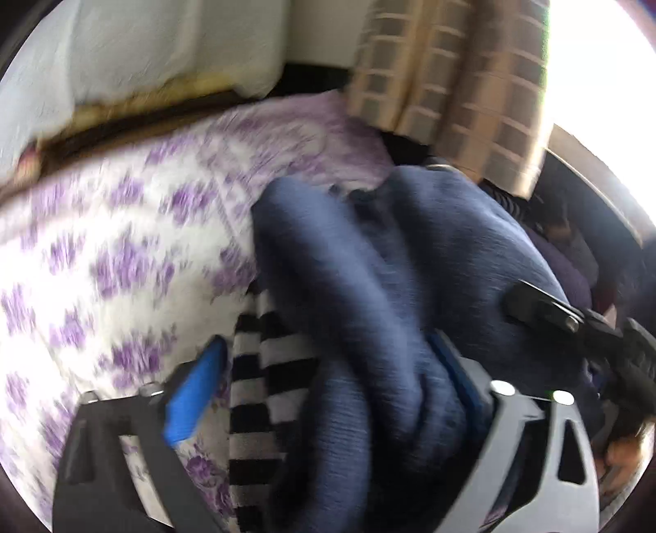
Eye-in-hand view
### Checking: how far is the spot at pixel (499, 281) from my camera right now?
about 10.0 centimetres

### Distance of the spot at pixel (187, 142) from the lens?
about 23.5 centimetres

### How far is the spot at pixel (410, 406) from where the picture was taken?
about 6.3 centimetres

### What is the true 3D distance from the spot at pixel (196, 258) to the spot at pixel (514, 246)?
about 22.8 centimetres

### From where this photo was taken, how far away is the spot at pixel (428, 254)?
about 11.6 centimetres

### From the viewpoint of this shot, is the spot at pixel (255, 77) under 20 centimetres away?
no

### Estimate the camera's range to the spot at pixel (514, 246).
about 10.7 centimetres

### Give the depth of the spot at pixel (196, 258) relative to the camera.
about 19.5 centimetres

